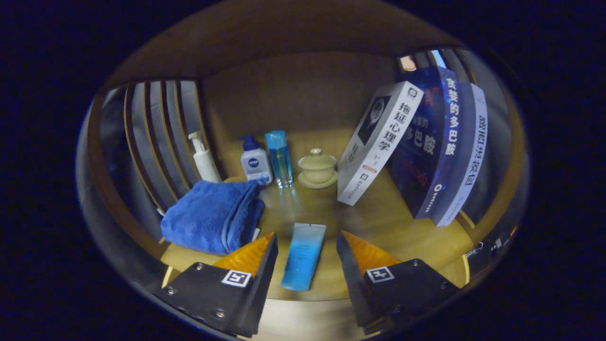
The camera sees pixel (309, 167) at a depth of 29 cm.
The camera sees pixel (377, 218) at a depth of 22 cm.
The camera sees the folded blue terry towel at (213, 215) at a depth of 18 cm.
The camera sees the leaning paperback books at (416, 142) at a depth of 20 cm.
